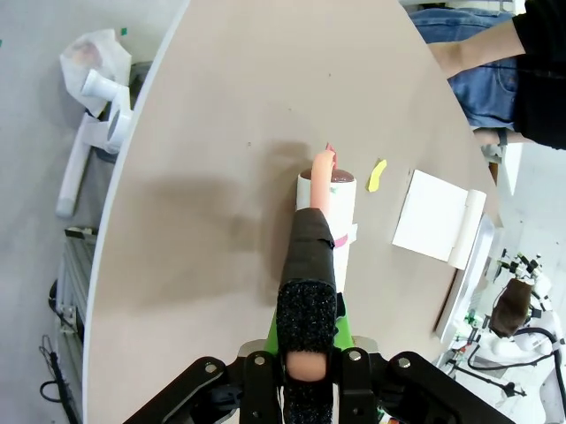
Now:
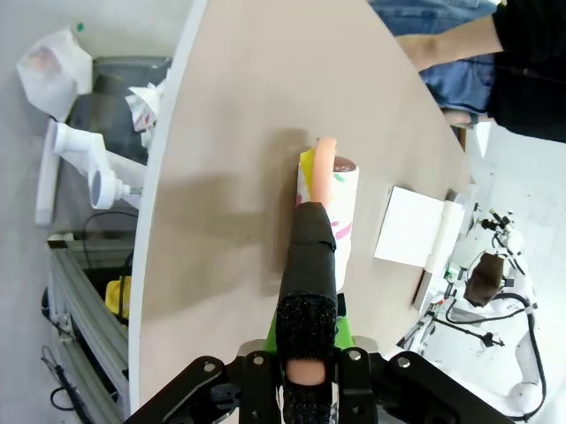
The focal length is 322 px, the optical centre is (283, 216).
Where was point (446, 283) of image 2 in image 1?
[470, 329]
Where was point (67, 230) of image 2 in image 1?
[87, 226]
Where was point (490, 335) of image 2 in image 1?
[512, 385]
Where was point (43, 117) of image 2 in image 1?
[79, 109]
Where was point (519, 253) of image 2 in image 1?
[546, 298]
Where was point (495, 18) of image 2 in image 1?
[515, 21]
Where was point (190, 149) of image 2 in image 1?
[199, 33]
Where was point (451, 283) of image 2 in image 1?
[475, 329]
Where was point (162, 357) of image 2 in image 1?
[130, 256]
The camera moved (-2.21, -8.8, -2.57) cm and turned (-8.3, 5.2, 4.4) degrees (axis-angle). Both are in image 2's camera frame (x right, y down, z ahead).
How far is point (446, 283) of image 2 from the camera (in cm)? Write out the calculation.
Same point in image 1: (470, 329)
Lens distortion: too large to triangulate
Depth by eye ≈ 206.4 cm
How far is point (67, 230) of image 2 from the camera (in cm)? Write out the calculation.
Same point in image 1: (87, 226)
Lens distortion: too large to triangulate
Depth by eye ≈ 83.5 cm
